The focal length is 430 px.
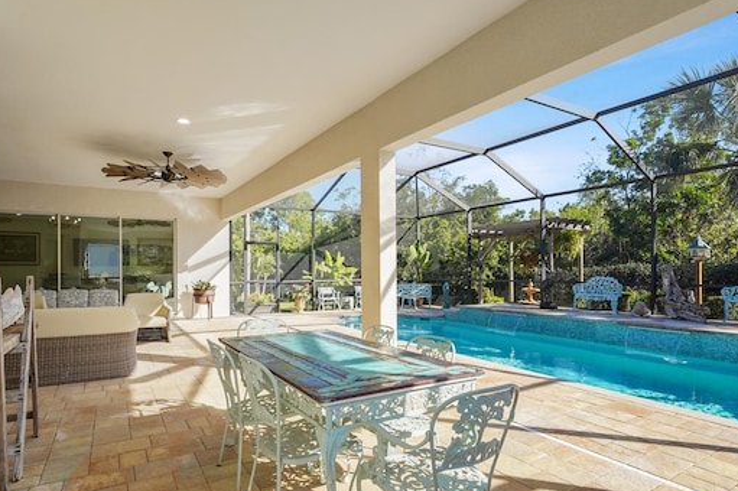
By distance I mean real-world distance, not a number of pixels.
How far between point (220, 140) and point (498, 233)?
6.90 m

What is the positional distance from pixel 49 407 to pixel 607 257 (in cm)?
1130

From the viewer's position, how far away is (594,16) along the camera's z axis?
2.49 m

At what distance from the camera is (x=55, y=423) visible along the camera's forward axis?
11.6ft

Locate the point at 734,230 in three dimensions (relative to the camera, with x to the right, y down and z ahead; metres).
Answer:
(8.10, -0.32, 9.31)

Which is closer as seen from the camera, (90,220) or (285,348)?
(285,348)

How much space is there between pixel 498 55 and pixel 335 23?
1.18 metres

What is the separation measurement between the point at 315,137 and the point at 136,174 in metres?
2.56

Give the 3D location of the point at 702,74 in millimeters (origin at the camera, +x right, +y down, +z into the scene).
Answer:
(4295, -2192, 5513)

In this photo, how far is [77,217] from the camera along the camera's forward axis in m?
9.68

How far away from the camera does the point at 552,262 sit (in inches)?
402

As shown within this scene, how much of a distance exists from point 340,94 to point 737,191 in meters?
8.20

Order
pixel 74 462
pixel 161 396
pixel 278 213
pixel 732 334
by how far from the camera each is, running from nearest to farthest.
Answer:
1. pixel 74 462
2. pixel 161 396
3. pixel 732 334
4. pixel 278 213

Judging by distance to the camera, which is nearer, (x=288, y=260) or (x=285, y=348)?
(x=285, y=348)

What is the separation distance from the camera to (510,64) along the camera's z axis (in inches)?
117

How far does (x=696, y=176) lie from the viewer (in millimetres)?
9338

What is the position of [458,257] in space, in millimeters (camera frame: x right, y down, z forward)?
(2565, 369, 12121)

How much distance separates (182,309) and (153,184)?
10.6 feet

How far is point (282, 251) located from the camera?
39.3ft

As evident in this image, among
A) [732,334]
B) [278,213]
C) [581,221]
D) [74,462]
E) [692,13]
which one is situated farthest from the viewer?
[278,213]

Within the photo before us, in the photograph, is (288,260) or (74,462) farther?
(288,260)

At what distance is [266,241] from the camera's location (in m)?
11.8

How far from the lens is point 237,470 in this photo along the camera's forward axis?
104 inches
